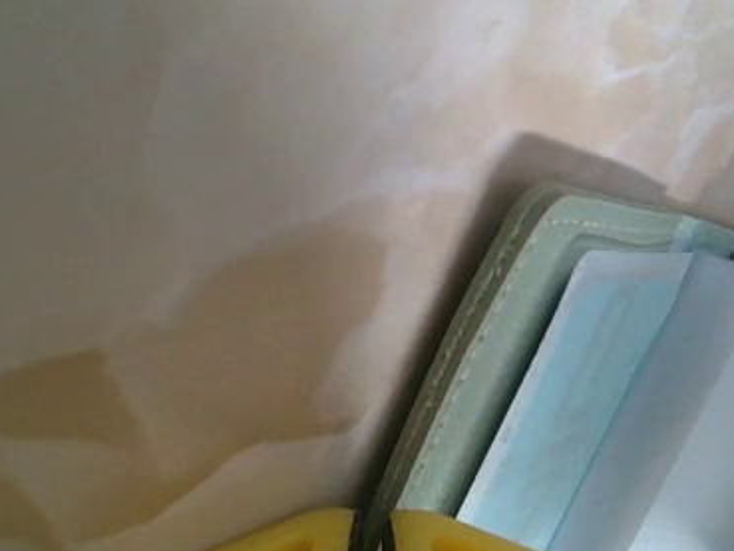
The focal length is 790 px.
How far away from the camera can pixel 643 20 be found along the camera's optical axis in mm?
95

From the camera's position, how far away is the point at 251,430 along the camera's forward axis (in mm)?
75

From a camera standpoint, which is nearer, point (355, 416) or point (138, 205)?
point (138, 205)

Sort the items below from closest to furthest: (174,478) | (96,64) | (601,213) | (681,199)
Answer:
(96,64)
(174,478)
(601,213)
(681,199)

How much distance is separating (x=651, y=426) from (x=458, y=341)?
7.7 cm

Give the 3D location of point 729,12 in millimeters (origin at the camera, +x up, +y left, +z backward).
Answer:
(39, -54, -115)

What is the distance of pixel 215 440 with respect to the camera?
0.234 ft

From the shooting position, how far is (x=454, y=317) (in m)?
0.091

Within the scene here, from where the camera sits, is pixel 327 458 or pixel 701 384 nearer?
pixel 327 458

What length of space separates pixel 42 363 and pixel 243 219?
0.018 m

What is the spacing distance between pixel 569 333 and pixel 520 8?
49 mm

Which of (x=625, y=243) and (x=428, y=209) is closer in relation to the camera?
(x=428, y=209)

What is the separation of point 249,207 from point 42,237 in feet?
0.055

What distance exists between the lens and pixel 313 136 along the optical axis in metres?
0.062

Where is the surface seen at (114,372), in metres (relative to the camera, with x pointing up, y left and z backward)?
(-0.007, 0.019, -0.058)

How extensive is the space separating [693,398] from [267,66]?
4.70 inches

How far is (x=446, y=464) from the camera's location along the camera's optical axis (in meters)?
0.097

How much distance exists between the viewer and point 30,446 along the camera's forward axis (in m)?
0.055

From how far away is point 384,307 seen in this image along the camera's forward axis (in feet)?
0.269

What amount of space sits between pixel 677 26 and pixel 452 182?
4.7cm

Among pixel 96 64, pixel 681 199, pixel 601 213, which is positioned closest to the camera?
pixel 96 64

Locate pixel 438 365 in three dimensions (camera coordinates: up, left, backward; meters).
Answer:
(-0.010, -0.008, -0.091)

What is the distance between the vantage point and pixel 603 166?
0.352 feet
